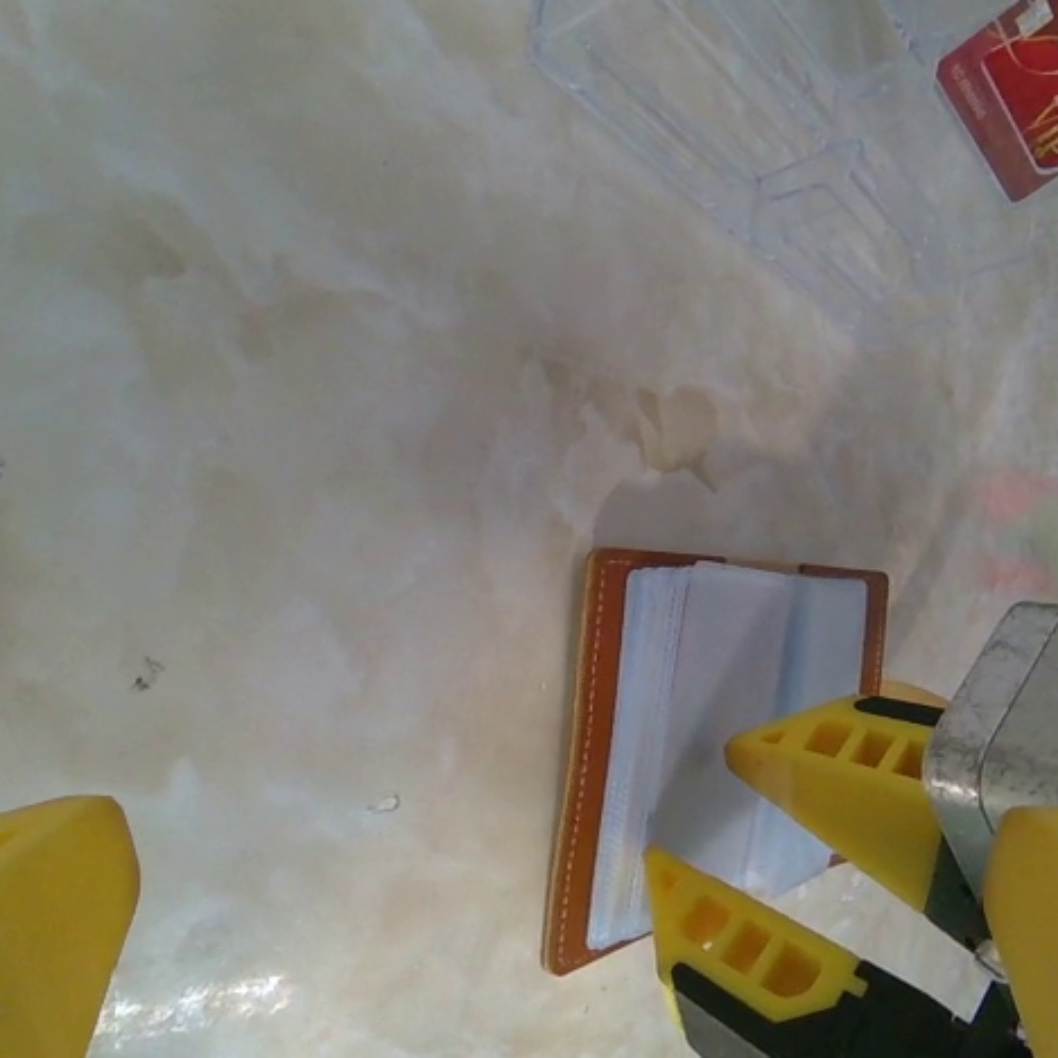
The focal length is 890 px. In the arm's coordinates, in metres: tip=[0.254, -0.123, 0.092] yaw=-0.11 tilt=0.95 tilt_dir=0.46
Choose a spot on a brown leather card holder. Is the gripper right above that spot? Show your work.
Brown leather card holder: pixel (586, 742)
Spot straight below the gripper: (186, 729)
Error right in the image ≈ 0.096 m
Error up in the image ≈ -0.018 m
Image right, in the arm's axes = (cos(yaw), sin(yaw)) = (cos(-0.11), sin(-0.11)) = (0.994, -0.110)
Image up, in the arm's axes = (-sin(yaw), cos(yaw)) = (0.110, 0.994)
Move = error right · image right + error up · image up = 0.096 · (0.994, -0.110) + (-0.018) · (0.110, 0.994) = (0.093, -0.028) m
New position = tip + move = (0.254, -0.123) + (0.093, -0.028) = (0.347, -0.151) m
Distance to move = √(0.093² + (-0.028)²) = 0.097 m
Lined up (within 0.02 m)? 0.097 ≥ 0.02, so no
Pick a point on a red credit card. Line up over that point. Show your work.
Red credit card: pixel (1054, 75)
Spot straight below the gripper: (186, 729)
Error right in the image ≈ 0.227 m
Error up in the image ≈ 0.171 m
Image right, in the arm's axes = (cos(yaw), sin(yaw)) = (cos(-0.11), sin(-0.11)) = (0.994, -0.110)
Image up, in the arm's axes = (-sin(yaw), cos(yaw)) = (0.110, 0.994)
Move = error right · image right + error up · image up = 0.227 · (0.994, -0.110) + 0.171 · (0.110, 0.994) = (0.244, 0.145) m
New position = tip + move = (0.254, -0.123) + (0.244, 0.145) = (0.498, 0.022) m
Distance to move = √(0.244² + 0.145²) = 0.284 m
Lined up already (within 0.02 m)? 0.284 ≥ 0.02, so no
